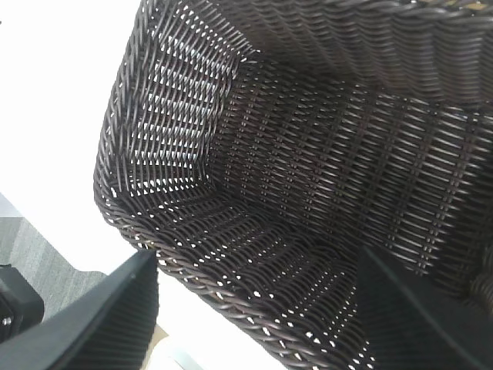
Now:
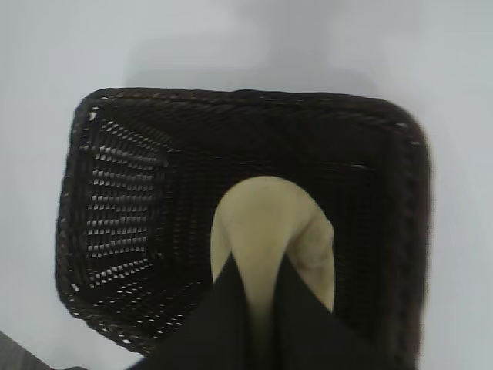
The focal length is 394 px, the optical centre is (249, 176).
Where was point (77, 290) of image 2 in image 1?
[115, 195]
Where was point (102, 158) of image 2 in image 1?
[169, 51]
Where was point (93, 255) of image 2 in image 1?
[138, 162]
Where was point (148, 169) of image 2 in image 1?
[214, 77]
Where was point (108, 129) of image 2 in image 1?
[182, 15]
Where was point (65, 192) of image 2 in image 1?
[120, 82]
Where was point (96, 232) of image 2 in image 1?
[146, 137]
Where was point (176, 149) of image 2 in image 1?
[251, 60]
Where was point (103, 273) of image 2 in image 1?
[146, 183]
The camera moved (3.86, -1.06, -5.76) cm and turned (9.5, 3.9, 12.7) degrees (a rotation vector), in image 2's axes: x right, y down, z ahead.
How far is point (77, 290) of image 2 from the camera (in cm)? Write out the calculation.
Same point in image 1: (115, 195)
Lens distortion: small
Corrected for the turn = (115, 195) rotated by (-9.5, -3.9, -12.7) degrees = (96, 297)
Shift in x = 96 − 77 = 19 px
Pixels from centre = 96 − 249 = -153 px
Depth = (focal length × move right − pixels from centre × move ahead) / shift = (394 × 3.86 − (-153) × (-5.76)) / 19 = (1520.84 − 881.28) / 19 = 639.56 / 19 = 33.7 cm
